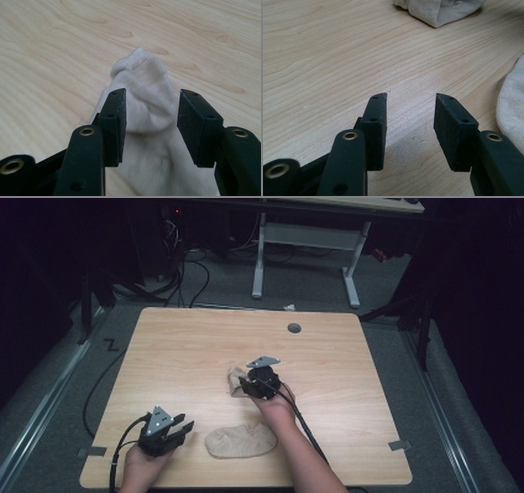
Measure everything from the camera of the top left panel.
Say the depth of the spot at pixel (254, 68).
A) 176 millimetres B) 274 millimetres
A
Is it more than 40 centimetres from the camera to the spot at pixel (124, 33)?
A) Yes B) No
B
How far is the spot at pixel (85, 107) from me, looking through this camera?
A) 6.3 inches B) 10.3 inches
A
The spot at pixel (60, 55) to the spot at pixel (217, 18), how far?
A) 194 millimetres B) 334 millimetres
A
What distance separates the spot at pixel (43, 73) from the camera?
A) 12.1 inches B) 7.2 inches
B
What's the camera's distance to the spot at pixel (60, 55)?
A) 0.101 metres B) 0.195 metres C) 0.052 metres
B
